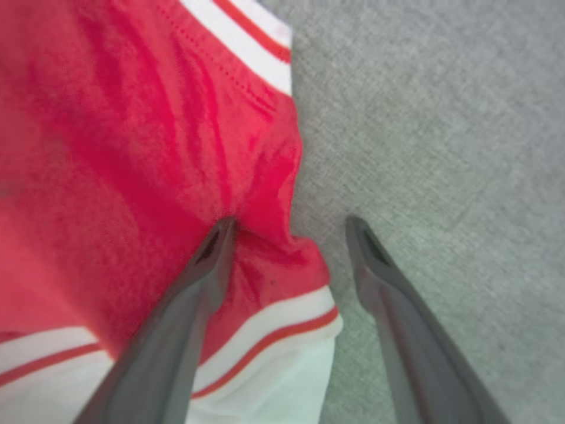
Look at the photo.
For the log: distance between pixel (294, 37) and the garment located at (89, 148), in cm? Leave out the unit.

7.1

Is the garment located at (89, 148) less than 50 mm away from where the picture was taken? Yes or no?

no

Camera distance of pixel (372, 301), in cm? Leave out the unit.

8.1

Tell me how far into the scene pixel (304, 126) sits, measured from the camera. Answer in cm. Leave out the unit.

8.9

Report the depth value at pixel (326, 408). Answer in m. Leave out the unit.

0.107

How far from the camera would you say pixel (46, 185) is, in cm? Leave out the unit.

8.9

